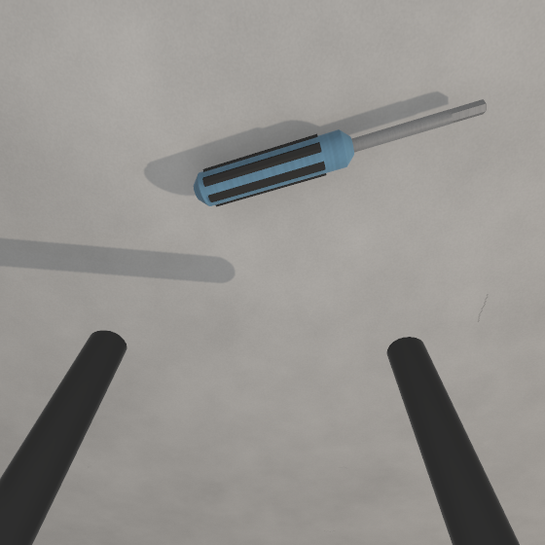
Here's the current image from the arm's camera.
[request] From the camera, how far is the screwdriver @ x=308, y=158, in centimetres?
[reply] 10.8 centimeters
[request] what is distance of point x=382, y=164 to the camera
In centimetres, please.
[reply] 12.1 centimeters
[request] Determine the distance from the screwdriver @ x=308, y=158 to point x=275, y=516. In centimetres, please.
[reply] 26.0 centimeters
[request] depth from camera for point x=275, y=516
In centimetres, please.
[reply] 25.3 centimeters
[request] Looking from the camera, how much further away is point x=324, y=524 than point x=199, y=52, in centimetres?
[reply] 15.2 centimeters
